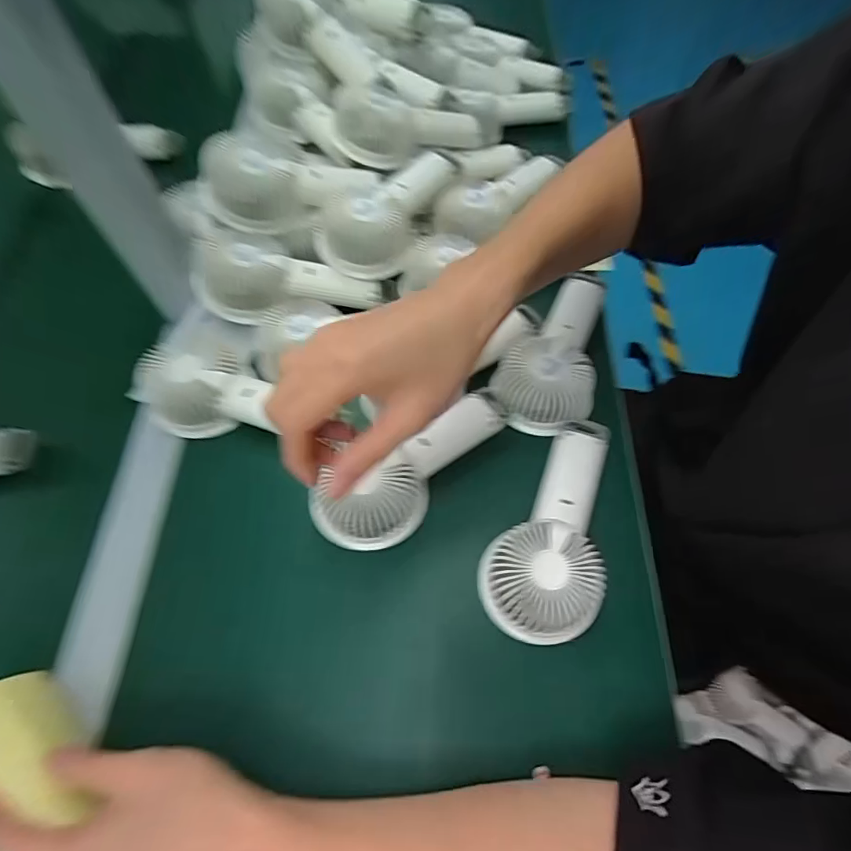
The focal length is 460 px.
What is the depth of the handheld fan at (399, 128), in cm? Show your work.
Endpoints: (333, 109), (483, 147)
Actual size ≈ 17.1 cm
Size in the image = sqrt((483 - 333)^2 + (147 - 109)^2) = 155 px
Distance = focal length * actual size / size in the image = 460 * 17.1 / 155 = 50.7 cm
